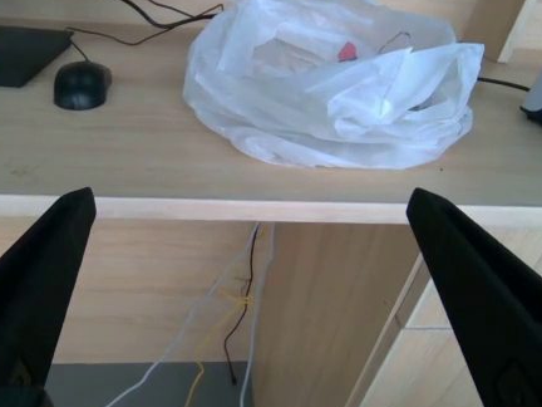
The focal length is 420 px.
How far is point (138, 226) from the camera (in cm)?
92.4
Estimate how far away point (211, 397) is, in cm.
116.0
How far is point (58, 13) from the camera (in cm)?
66.3
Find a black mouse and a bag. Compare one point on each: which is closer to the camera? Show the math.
Black mouse: at (83, 78), depth ~ 41.0 cm
Bag: at (331, 77), depth ~ 25.0 cm
Comparison: 25.0 < 41.0
Answer: bag
